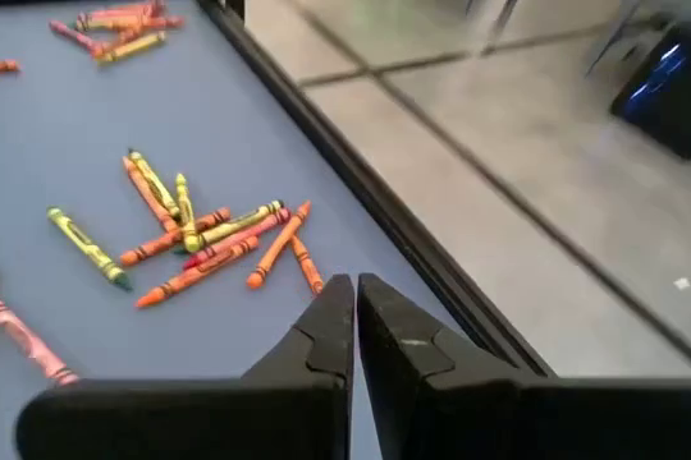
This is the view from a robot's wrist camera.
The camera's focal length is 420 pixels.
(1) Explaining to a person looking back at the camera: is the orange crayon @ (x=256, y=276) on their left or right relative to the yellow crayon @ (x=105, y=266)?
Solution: Left
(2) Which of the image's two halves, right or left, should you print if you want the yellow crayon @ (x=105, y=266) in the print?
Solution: Left
